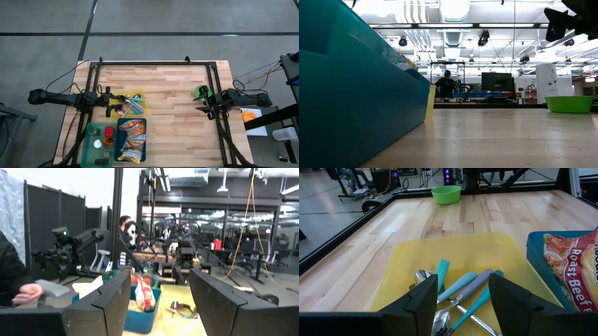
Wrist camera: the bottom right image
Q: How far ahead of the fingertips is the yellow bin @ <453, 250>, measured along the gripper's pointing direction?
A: approximately 14.8 cm
